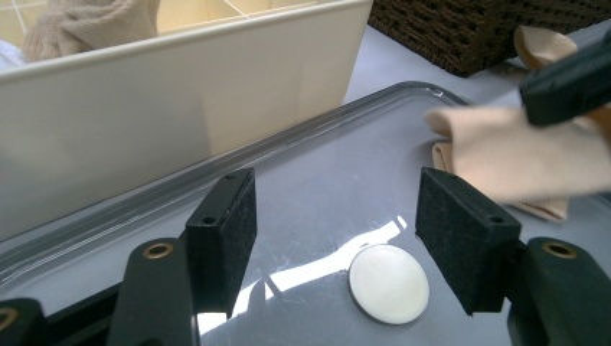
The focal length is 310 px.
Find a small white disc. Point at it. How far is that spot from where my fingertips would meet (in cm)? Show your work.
Where the fingertips would meet: at (332, 193), depth ≈ 11.4 cm
Small white disc: at (386, 277), depth ≈ 13.7 cm
Forward = object depth - fingertip depth = 13.7 - 11.4 = 2.3 cm
Right of the fingertips ≈ 2.6 cm
Down from the fingertips ≈ 3.8 cm
Distance = √(forward² + right² + down²) = √(2.3² + 2.6² + 3.8²) = 5.1 cm
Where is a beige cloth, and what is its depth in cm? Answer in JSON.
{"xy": [84, 25], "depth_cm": 11.5}
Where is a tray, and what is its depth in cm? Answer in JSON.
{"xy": [337, 166], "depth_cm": 18.5}
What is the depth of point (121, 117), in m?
0.127
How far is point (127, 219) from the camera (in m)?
0.150
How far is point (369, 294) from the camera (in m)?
0.131
